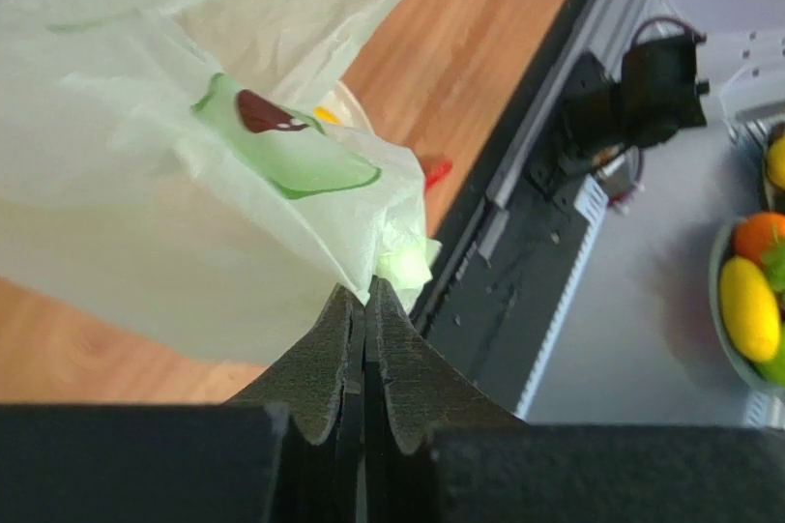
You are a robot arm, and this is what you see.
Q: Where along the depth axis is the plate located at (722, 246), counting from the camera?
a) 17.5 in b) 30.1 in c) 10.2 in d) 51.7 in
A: b)
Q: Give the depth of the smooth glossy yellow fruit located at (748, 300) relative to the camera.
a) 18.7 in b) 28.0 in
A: b)
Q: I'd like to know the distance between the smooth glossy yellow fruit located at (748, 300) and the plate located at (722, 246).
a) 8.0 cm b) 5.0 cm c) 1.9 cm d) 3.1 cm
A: a)
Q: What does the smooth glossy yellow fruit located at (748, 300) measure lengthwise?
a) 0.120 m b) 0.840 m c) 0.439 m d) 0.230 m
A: a)
